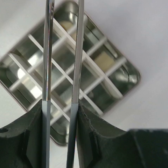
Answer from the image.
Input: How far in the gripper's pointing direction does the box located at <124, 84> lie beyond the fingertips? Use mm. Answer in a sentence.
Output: In the gripper's forward direction, the gap from the tips to the box located at <124, 84> measures 98 millimetres.
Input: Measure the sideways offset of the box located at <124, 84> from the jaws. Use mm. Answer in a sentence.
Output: For the fingers to line up with the box located at <124, 84>, the hand should shift 119 millimetres to the right.
